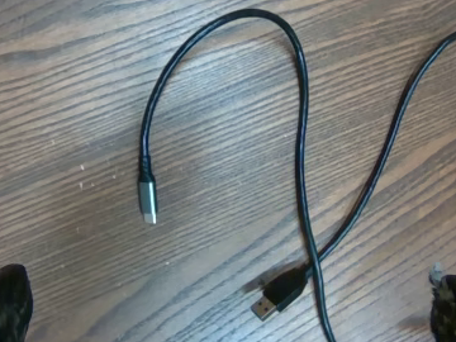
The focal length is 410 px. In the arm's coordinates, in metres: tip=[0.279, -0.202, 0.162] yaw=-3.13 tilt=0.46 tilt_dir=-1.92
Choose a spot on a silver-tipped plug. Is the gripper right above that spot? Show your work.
Silver-tipped plug: at (148, 200)
Going straight down, the gripper lands at: (189, 191)
Offset right in the picture ≈ -0.025 m
Offset up in the picture ≈ -0.005 m
Picture right, in the arm's axes = (cos(yaw), sin(yaw)) = (cos(-3.13), sin(-3.13)) = (-1.000, -0.012)
Picture up, in the arm's axes = (-sin(yaw), cos(yaw)) = (0.012, -1.000)
Move = offset right * picture right + offset up * picture up = -0.025 * (-1.000, -0.012) + (-0.005) * (0.012, -1.000) = (0.025, 0.005) m
Goal = tip + move = (0.279, -0.202) + (0.025, 0.005) = (0.304, -0.197) m
Length of the move = sqrt(0.025^2 + 0.005^2) = 0.025 m
Lined up (within 0.02 m)? 0.025 >= 0.02, so no
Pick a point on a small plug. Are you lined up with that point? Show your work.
Small plug: at (283, 289)
Going straight down, the gripper lands at: (189, 191)
Offset right in the picture ≈ 0.062 m
Offset up in the picture ≈ -0.066 m
Picture right, in the arm's axes = (cos(yaw), sin(yaw)) = (cos(-3.13), sin(-3.13)) = (-1.000, -0.012)
Picture up, in the arm's axes = (-sin(yaw), cos(yaw)) = (0.012, -1.000)
Move = offset right * picture right + offset up * picture up = 0.062 * (-1.000, -0.012) + (-0.066) * (0.012, -1.000) = (-0.063, 0.065) m
Goal = tip + move = (0.279, -0.202) + (-0.063, 0.065) = (0.216, -0.137) m
Length of the move = sqrt((-0.063)^2 + 0.065^2) = 0.091 m
Lined up (within 0.02 m)? 0.091 >= 0.02, so no
